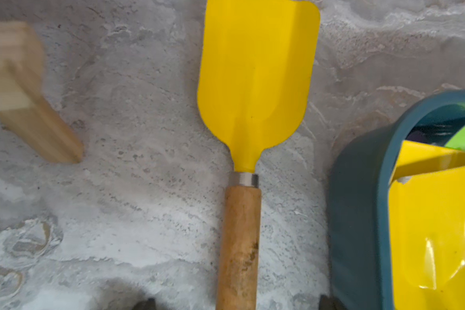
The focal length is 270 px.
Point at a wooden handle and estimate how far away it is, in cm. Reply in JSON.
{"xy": [239, 253], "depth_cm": 13.8}
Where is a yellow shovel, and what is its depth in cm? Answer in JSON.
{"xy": [260, 29], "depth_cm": 15.9}
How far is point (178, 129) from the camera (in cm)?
15.9
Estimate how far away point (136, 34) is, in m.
0.16
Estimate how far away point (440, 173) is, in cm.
14.4
